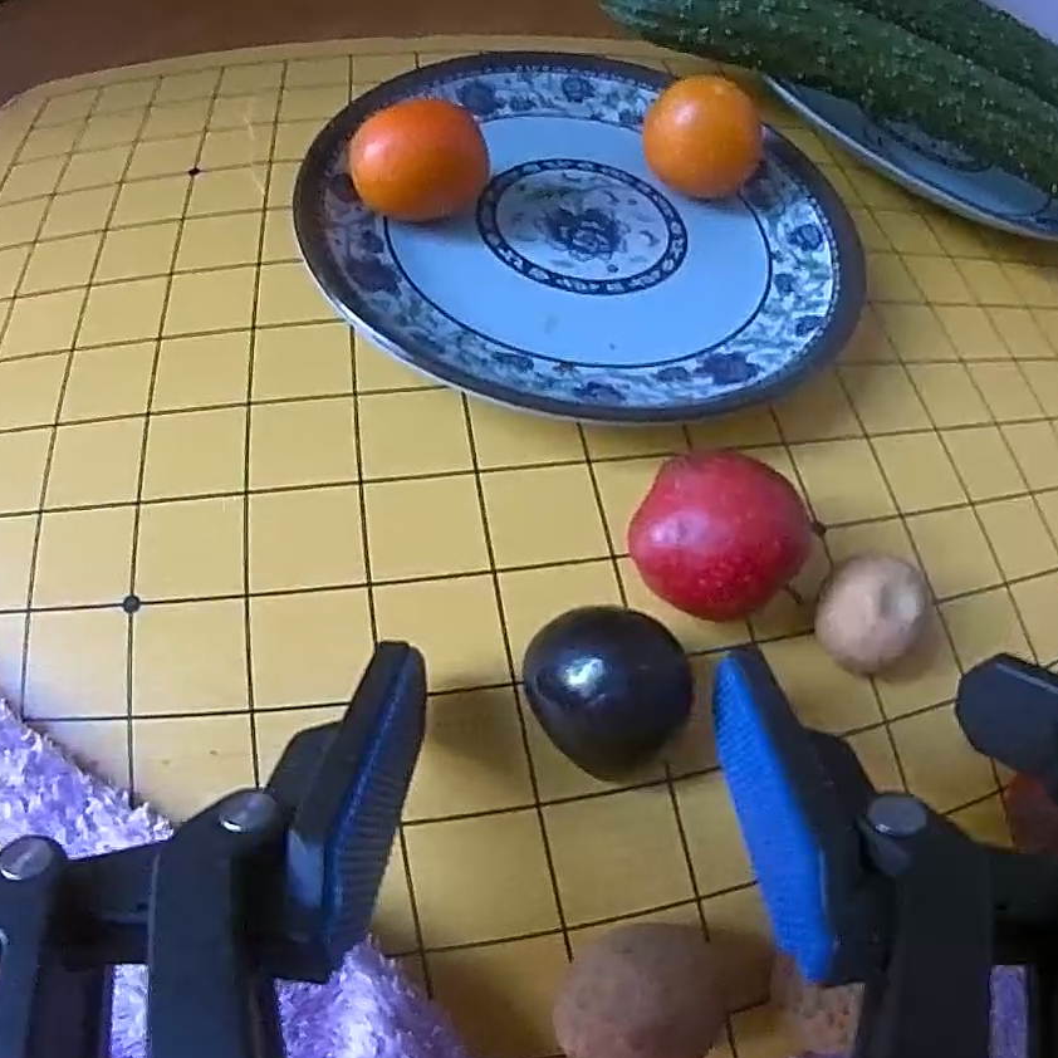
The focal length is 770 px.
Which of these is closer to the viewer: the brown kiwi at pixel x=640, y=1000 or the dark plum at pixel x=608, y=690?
Should be the brown kiwi.

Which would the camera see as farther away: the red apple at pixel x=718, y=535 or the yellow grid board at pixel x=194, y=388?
I'd go with the yellow grid board.

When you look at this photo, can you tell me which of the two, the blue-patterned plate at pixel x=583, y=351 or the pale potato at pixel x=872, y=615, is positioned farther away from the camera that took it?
It would be the blue-patterned plate.

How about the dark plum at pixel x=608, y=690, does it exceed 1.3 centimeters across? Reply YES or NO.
YES

